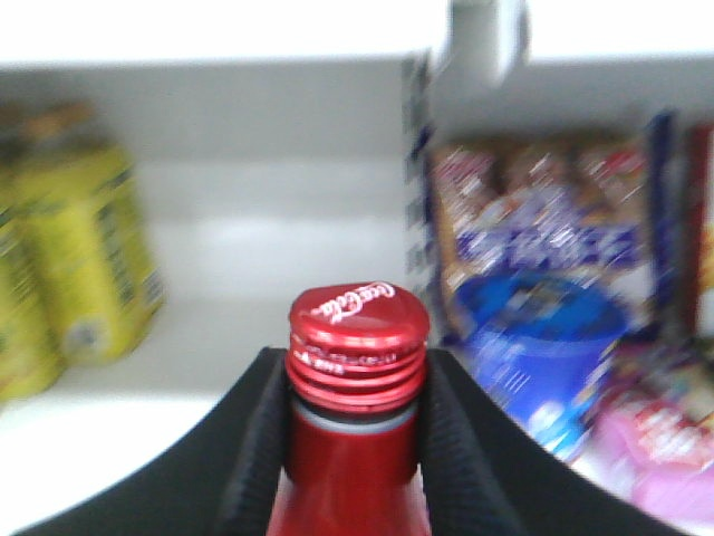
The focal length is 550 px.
nearer item, the spot at <553, 108> vs the spot at <366, 309>	The spot at <366, 309>
spatial distance the spot at <77, 259> to the spot at <366, 309>	418 millimeters
larger camera distance the spot at <543, 506> or the spot at <502, 268>	The spot at <502, 268>
the spot at <427, 175> camera depth	473 millimeters
distance camera to the spot at <77, 259>	451 millimeters
camera range to the spot at <184, 353>	477 millimeters
distance between the spot at <502, 268> and the spot at <543, 506>	401 millimeters
